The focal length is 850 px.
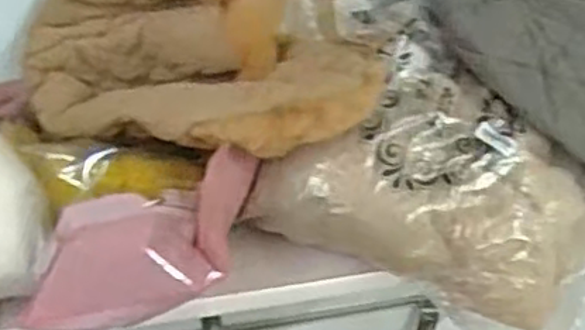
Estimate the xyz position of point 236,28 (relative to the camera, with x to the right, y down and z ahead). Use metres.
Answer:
(-0.041, -0.098, 0.619)

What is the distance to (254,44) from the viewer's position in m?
0.626

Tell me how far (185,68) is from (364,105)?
0.516 ft

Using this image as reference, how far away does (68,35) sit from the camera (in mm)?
657

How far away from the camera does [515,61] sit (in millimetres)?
673

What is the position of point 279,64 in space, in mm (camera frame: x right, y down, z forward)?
(-10, -76, 645)

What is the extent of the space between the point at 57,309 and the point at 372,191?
0.771 feet

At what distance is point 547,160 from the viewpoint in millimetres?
675

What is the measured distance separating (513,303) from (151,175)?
28.2cm

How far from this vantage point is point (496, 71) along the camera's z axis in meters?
0.671

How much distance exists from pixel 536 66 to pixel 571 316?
200 mm

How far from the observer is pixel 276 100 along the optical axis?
0.594m

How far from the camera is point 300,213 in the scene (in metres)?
0.630

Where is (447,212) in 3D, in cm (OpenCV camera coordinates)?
(11.5, 3.5, 62.8)

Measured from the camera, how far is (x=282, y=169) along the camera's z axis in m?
0.635

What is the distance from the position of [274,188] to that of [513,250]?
0.182m

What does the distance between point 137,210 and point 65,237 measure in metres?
0.050

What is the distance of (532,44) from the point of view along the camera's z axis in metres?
0.686
